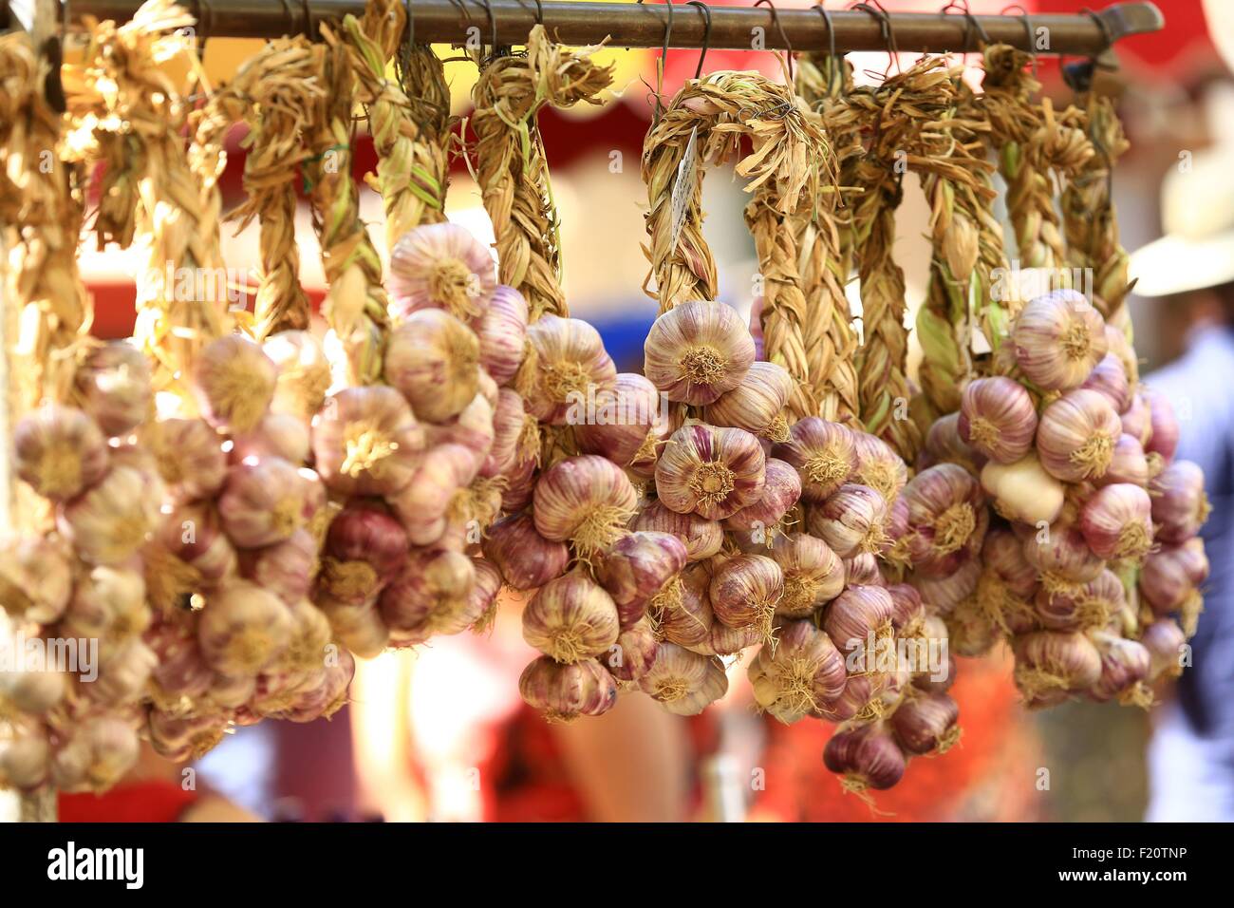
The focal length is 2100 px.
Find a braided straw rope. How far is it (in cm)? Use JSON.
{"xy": [874, 231], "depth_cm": 117.2}
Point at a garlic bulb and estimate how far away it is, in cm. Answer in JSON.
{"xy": [366, 441], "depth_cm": 92.4}
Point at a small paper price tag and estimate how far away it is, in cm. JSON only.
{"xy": [683, 188], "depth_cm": 106.4}
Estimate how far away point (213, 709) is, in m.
0.930
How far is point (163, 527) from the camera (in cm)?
90.0
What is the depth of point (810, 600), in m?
1.055
